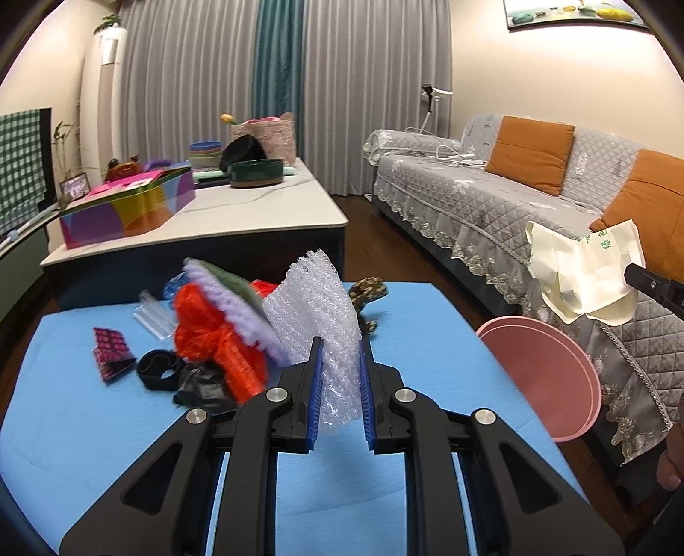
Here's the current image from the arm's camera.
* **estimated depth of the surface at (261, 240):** 0.33m.
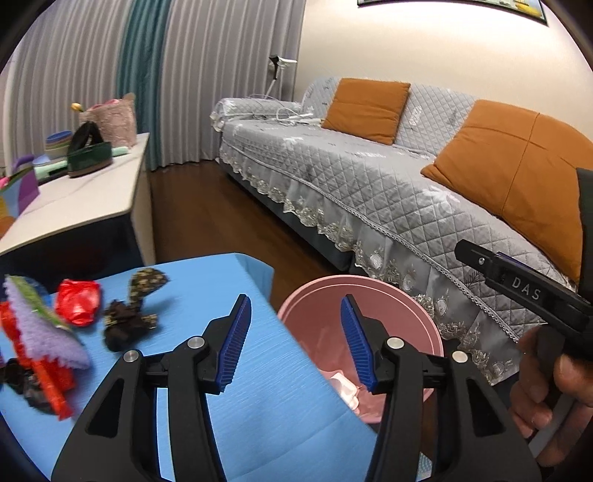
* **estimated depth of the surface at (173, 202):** 1.16m.
